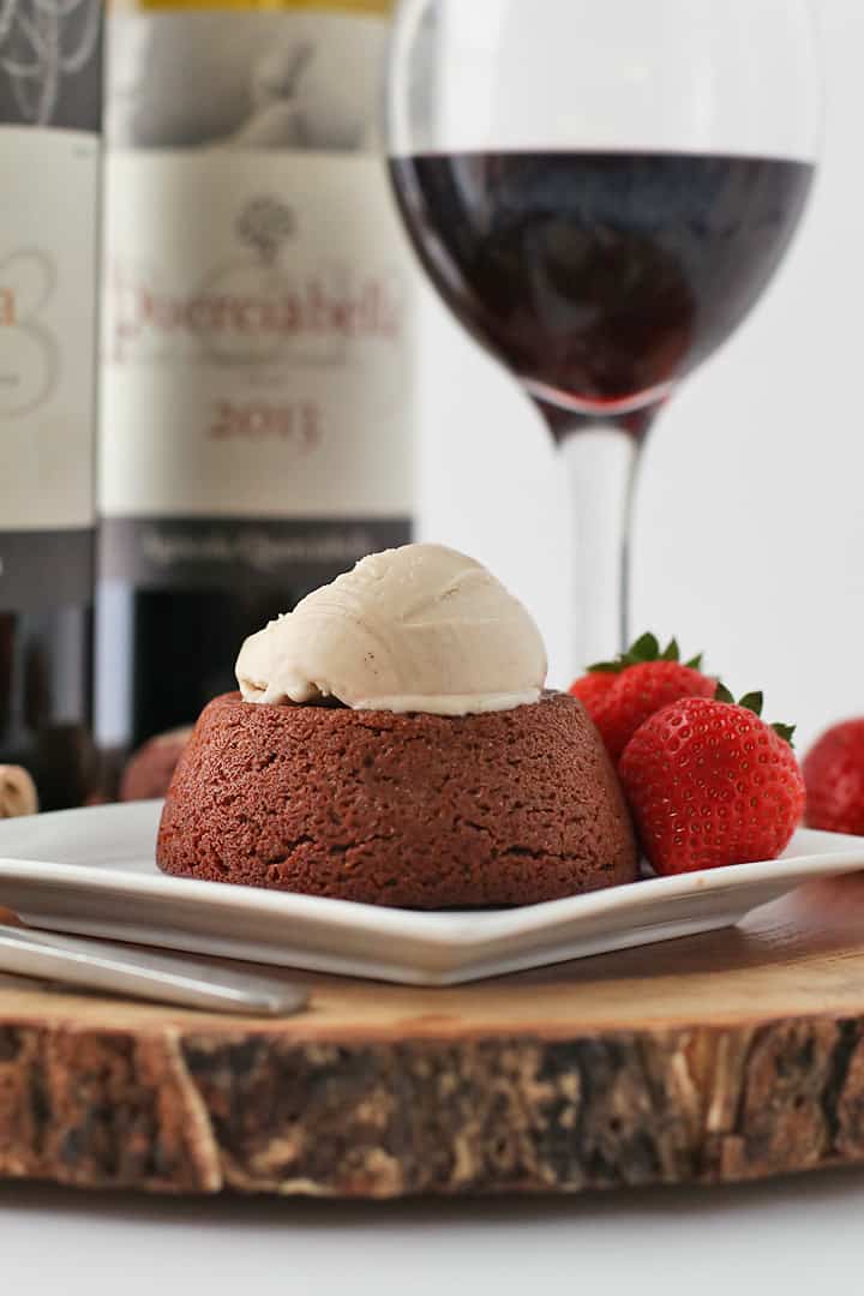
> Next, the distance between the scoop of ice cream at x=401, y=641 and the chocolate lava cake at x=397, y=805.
0.029 m
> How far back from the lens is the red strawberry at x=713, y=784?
0.630 m
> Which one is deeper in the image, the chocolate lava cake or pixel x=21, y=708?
pixel x=21, y=708
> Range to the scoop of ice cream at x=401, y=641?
0.612 m
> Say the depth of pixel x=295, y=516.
0.878 m
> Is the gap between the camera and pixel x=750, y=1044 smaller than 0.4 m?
no
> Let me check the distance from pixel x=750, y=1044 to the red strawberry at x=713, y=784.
0.083 m
